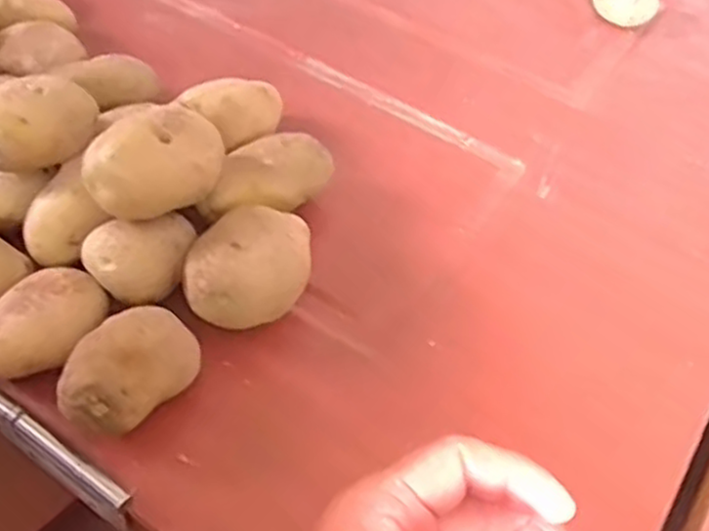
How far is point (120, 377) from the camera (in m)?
0.358
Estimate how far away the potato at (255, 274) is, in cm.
42.3
